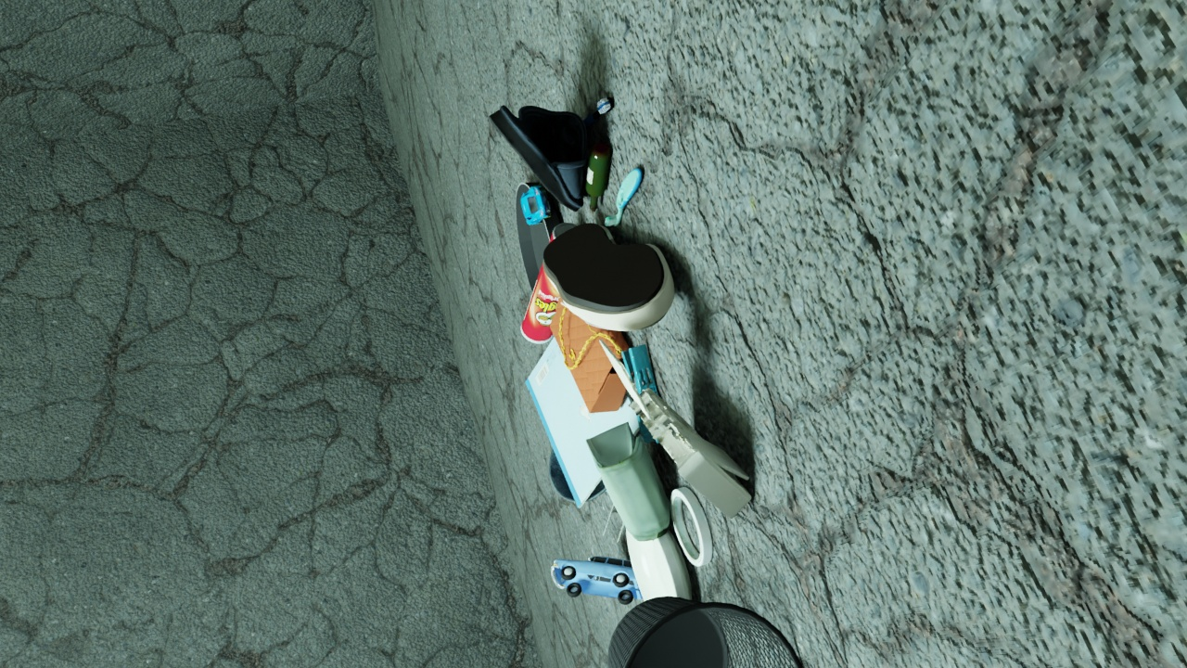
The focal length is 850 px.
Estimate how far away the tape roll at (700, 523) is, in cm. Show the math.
Edge pixels: (678, 488), (704, 565)
Actual size ≈ 9.8 cm
Size in the image = √((704 − 678)² + (565 − 488)²) = 81 px
Depth = focal length × actual size / size in the image = 850 × 9.8 / 81 = 102.8 cm
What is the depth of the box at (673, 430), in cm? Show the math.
Edge pixels: (599, 343), (751, 496)
Actual size ≈ 21.4 cm
Size in the image = √((751 − 599)² + (496 − 343)²) = 216 px
Depth = focal length × actual size / size in the image = 850 × 21.4 / 216 = 84.2 cm
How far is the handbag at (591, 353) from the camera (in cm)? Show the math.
Edge pixels: (563, 306), (614, 411)
Actual size ≈ 15.9 cm
Size in the image = √((614 − 563)² + (411 − 306)²) = 117 px
Depth = focal length × actual size / size in the image = 850 × 15.9 / 117 = 115.5 cm
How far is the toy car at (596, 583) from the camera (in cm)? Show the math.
Edge pixels: (550, 571), (637, 584)
Actual size ≈ 13.4 cm
Size in the image = √((637 − 550)² + (584 − 571)²) = 88 px
Depth = focal length × actual size / size in the image = 850 × 13.4 / 88 = 129.4 cm
